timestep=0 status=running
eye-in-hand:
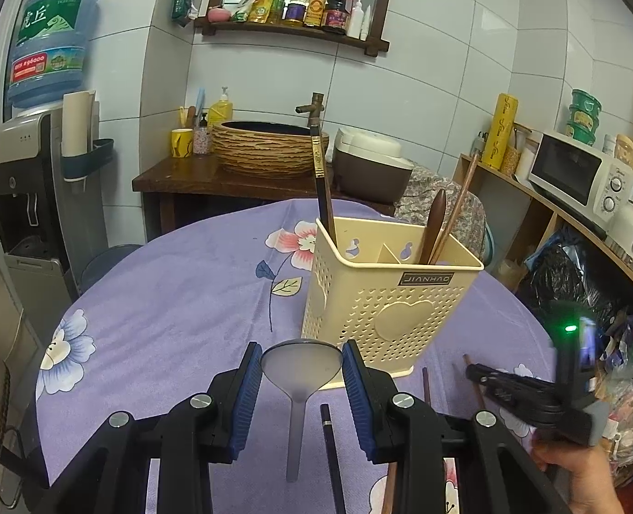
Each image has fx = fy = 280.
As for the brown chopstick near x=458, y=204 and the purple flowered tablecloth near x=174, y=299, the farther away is the purple flowered tablecloth.
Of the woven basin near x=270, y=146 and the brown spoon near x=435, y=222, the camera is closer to the brown spoon.
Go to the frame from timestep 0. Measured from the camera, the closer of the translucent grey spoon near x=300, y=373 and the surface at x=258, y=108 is the translucent grey spoon near x=300, y=373.
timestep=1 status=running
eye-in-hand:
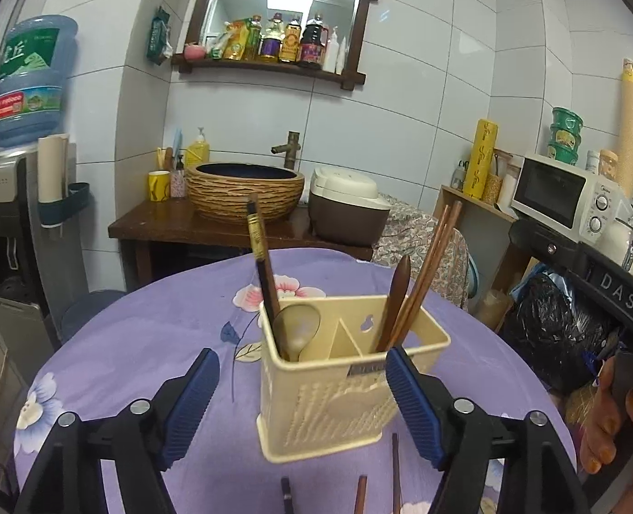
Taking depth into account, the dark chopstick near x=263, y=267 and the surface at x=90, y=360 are 285 mm apart.
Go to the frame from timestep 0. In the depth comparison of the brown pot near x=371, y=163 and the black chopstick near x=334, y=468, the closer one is the black chopstick.
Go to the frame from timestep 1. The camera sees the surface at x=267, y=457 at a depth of 220 mm.
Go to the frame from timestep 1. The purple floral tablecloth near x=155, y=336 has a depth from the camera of 331 mm.
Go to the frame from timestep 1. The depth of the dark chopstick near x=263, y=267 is 193 mm.
